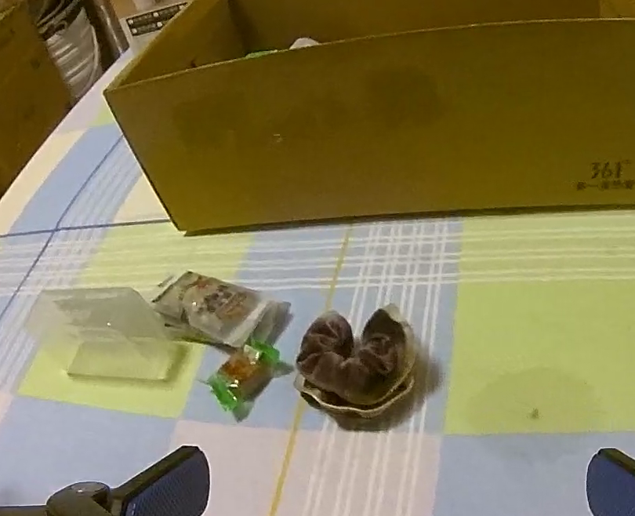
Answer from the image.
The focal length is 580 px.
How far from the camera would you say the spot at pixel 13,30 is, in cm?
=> 122.7 centimetres.
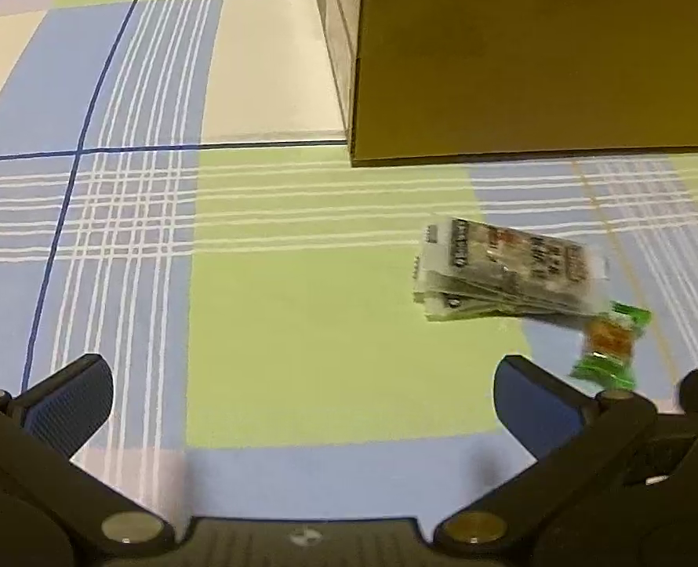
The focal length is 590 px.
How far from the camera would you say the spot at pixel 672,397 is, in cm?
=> 23.6 centimetres.
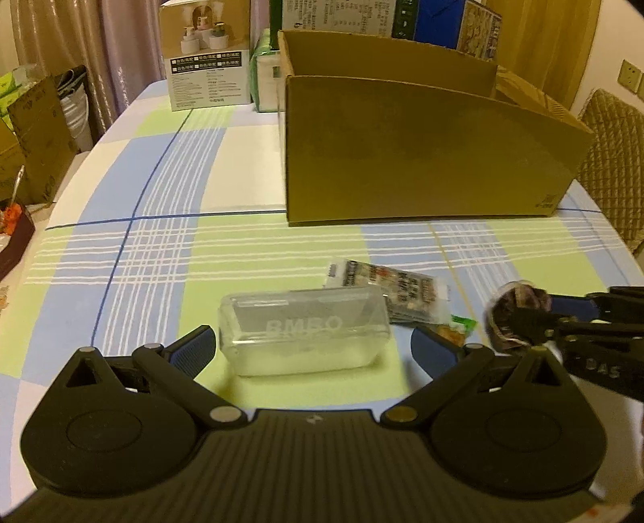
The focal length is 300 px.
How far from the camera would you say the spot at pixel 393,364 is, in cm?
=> 18.3 centimetres.
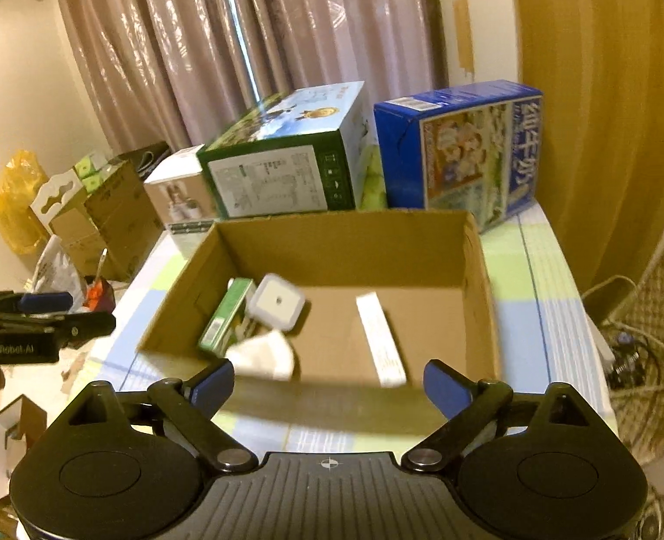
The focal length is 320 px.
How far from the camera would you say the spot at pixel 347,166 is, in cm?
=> 37.0 centimetres.
